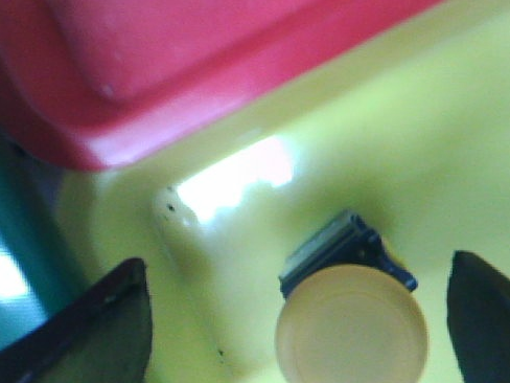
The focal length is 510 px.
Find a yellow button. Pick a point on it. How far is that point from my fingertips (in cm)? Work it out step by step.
Where the fingertips would meet: at (309, 295), depth ≈ 11.7 cm
Yellow button: at (351, 339), depth ≈ 12.9 cm
Forward = object depth - fingertip depth = 12.9 - 11.7 = 1.2 cm
Right of the fingertips ≈ 1.1 cm
Down from the fingertips ≈ 1.4 cm
Straight-line distance = √(forward² + right² + down²) = √(1.2² + 1.1² + 1.4²) = 2.1 cm
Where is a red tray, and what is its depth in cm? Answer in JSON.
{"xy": [176, 9], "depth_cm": 20.1}
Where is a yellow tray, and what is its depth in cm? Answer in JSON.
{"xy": [509, 125], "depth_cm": 19.8}
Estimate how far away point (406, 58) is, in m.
0.193
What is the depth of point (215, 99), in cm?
17.2
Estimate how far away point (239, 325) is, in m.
0.207
